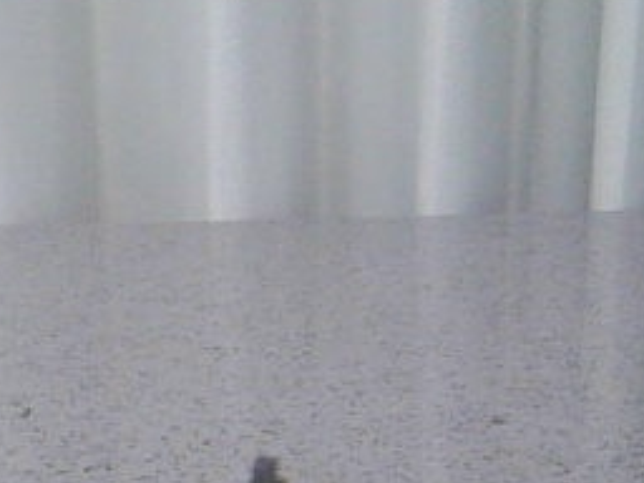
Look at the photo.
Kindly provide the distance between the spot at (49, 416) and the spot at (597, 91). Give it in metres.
It comes to 0.449 meters.

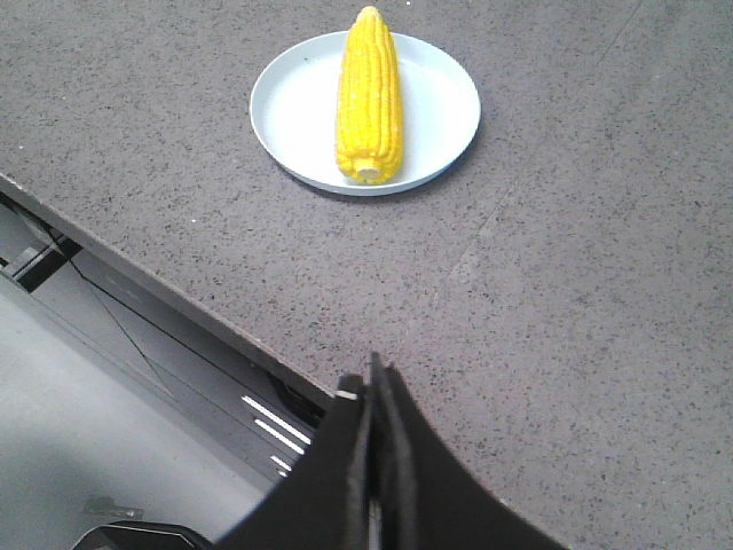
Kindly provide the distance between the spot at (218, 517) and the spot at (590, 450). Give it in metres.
It comes to 0.949 meters.

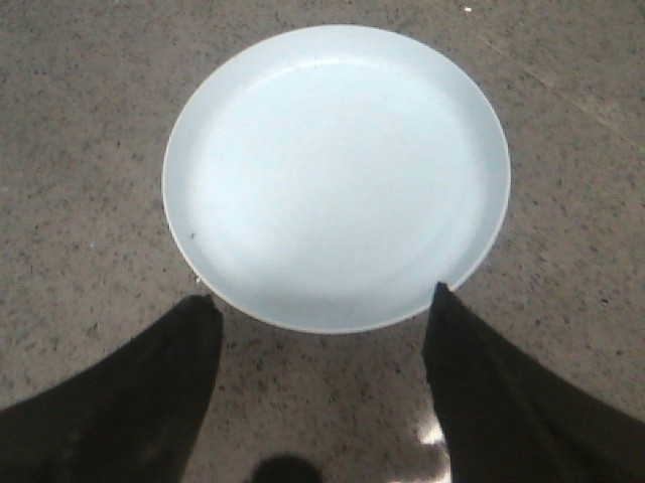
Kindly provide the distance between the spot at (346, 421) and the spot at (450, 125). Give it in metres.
It comes to 0.168 meters.

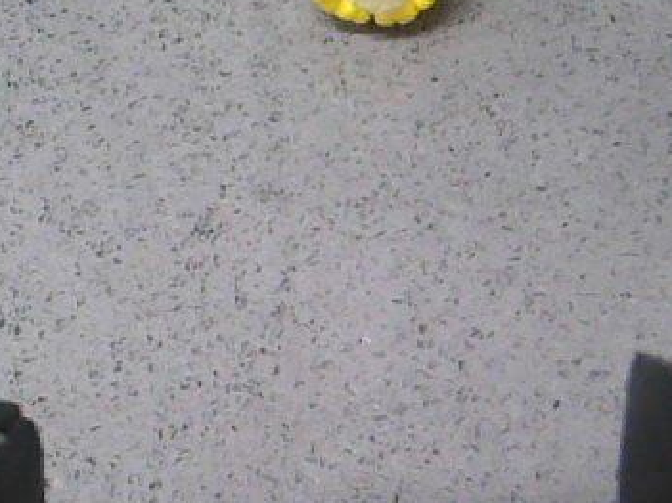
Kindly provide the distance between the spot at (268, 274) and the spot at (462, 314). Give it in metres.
It comes to 0.057 meters.

